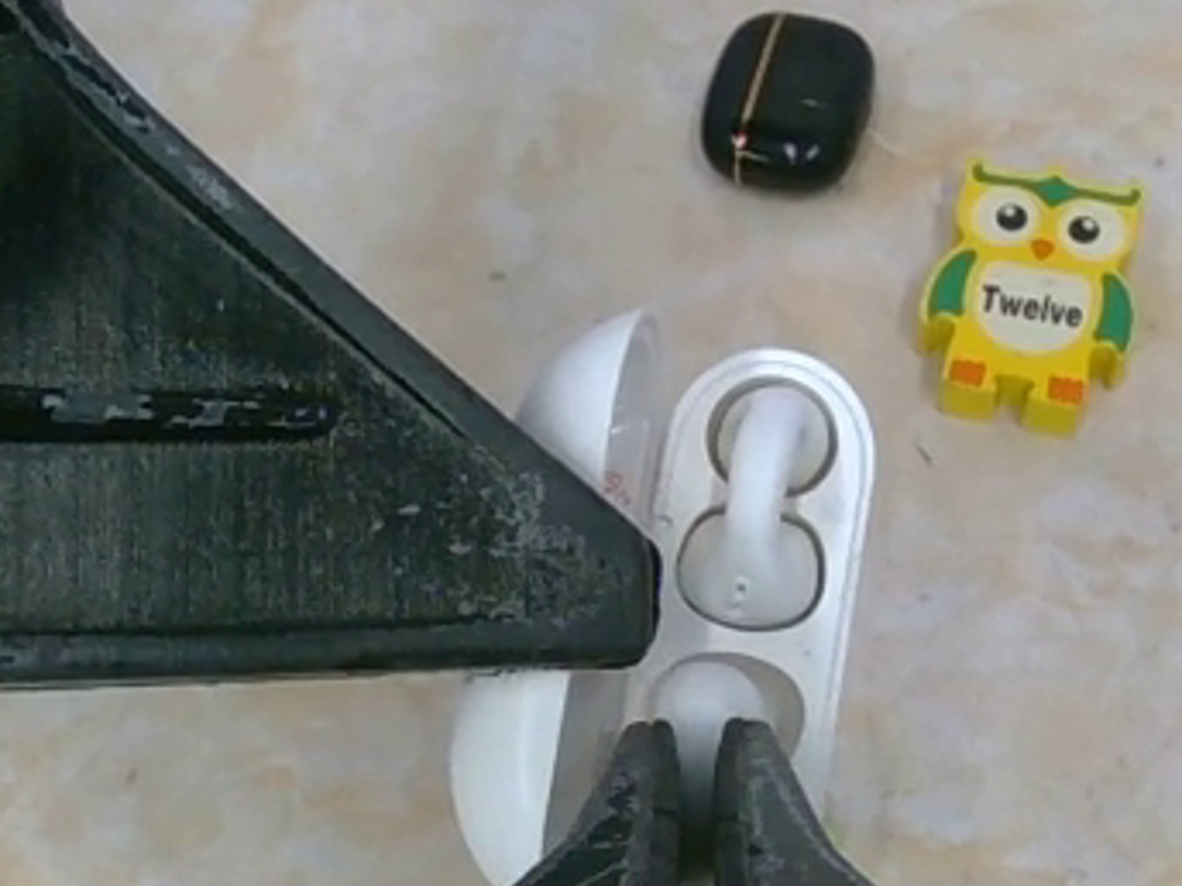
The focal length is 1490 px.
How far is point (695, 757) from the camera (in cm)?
15.5
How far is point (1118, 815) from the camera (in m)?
0.354
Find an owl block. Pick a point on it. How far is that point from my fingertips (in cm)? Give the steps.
Where the fingertips would meet: at (706, 758), depth ~ 14.9 cm
Owl block: at (1022, 327), depth ~ 38.0 cm
Forward = object depth - fingertip depth = 38.0 - 14.9 = 23.1 cm
Right of the fingertips ~ 7.4 cm
Down from the fingertips ~ -7.8 cm
Distance = sqrt(forward**2 + right**2 + down**2) = sqrt(23.1**2 + 7.4**2 + (-7.8)**2) = 25.5 cm
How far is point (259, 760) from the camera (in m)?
0.374
